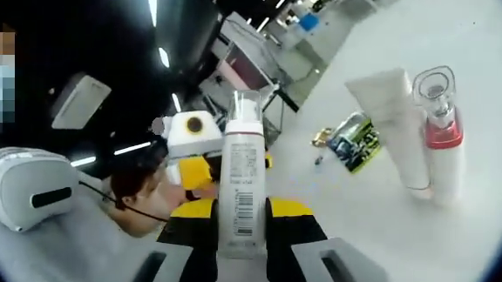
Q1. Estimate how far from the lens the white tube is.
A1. 0.118 m

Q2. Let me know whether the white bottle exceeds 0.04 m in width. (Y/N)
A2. N

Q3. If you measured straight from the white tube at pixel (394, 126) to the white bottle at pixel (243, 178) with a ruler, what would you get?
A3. 0.131 m

